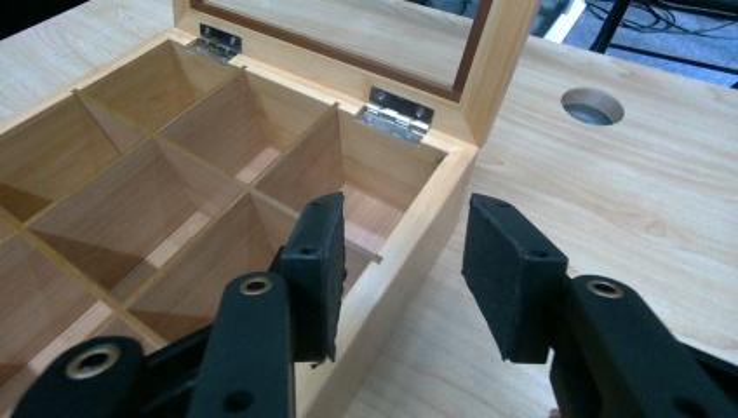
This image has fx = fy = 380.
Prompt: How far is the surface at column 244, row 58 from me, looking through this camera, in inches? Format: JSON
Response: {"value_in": 9.3}

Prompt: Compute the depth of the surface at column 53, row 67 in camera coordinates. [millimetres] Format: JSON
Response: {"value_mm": 364}

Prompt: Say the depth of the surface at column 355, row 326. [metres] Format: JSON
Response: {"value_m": 0.134}

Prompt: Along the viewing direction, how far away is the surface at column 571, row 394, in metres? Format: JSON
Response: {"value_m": 0.064}

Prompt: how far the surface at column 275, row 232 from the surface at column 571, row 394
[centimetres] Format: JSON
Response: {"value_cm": 15.0}

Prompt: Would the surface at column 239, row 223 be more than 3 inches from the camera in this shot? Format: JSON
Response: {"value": true}

